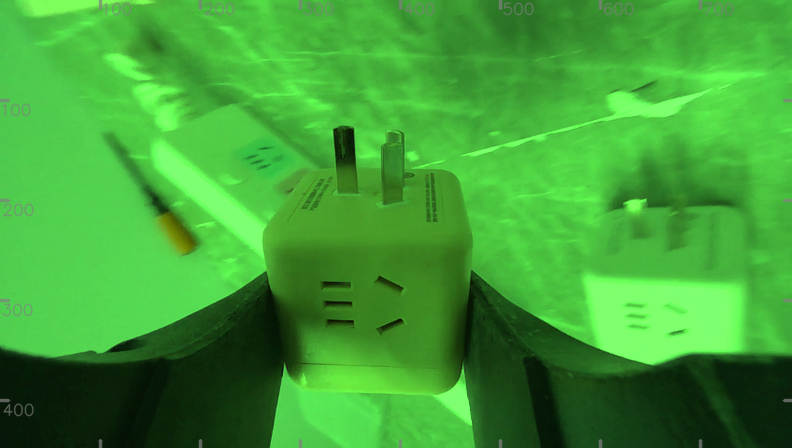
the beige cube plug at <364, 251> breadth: 55 millimeters
